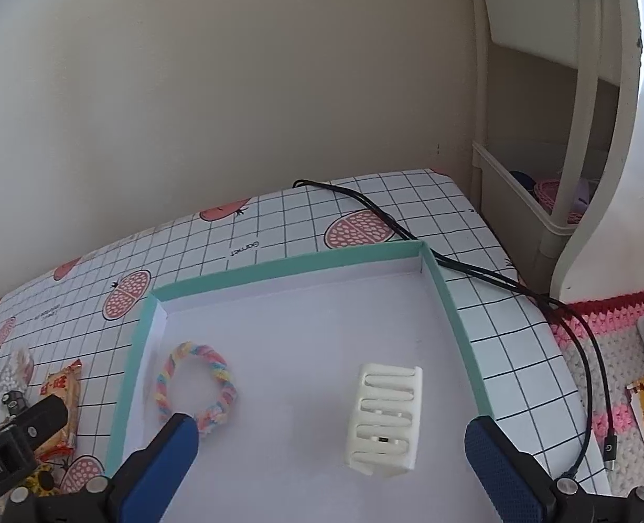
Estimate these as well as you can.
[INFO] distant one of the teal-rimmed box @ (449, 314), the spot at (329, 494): teal-rimmed box @ (449, 314)
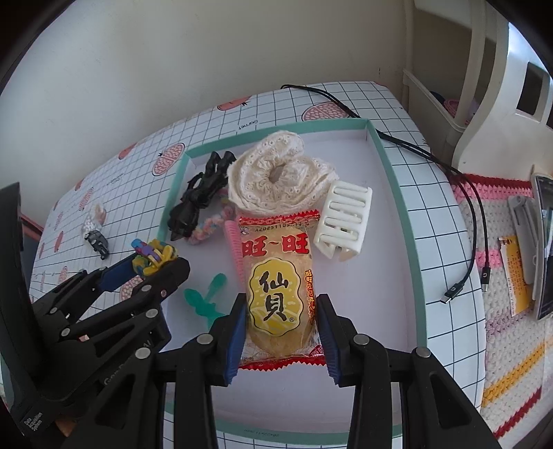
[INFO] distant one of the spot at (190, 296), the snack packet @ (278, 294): spot at (190, 296)
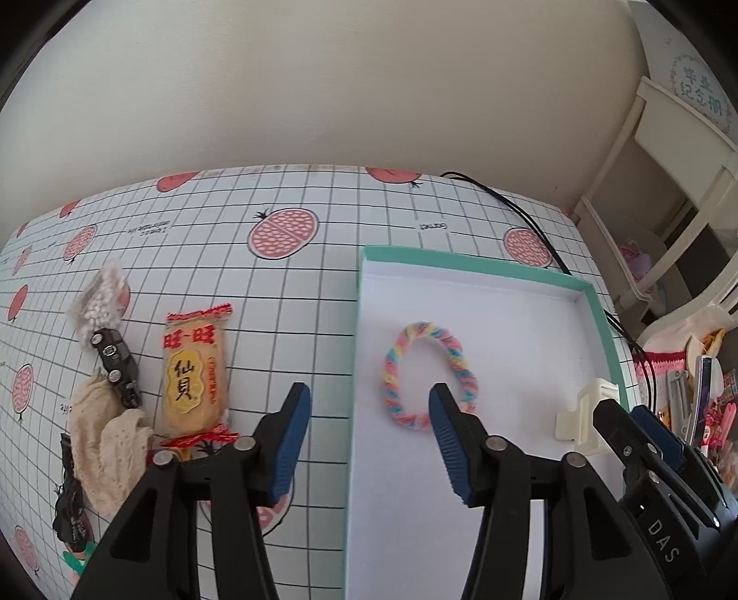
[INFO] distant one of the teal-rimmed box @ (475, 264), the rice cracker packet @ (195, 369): teal-rimmed box
